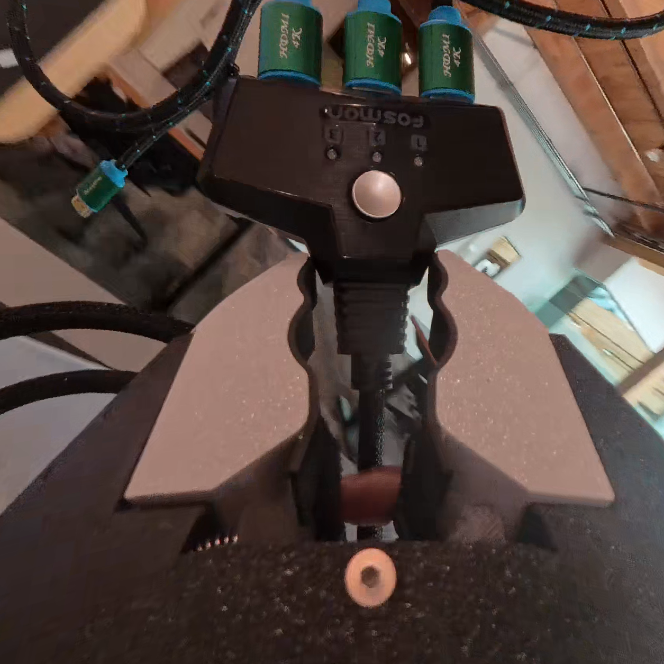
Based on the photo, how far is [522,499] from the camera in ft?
0.208

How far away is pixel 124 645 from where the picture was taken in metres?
0.052

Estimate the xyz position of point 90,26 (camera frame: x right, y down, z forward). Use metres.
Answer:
(-0.238, -0.311, 0.425)

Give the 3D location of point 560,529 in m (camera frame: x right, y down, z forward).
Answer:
(0.032, 0.027, 0.060)

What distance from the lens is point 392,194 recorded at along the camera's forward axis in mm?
119

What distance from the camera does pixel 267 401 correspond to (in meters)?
0.081

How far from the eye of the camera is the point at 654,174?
4.074 m

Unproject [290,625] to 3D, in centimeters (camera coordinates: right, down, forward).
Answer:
(-0.4, 3.1, 5.1)

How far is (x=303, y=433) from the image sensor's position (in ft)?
0.246

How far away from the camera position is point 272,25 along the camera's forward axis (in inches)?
4.90

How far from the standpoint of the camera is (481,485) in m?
0.068

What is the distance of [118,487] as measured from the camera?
70 mm
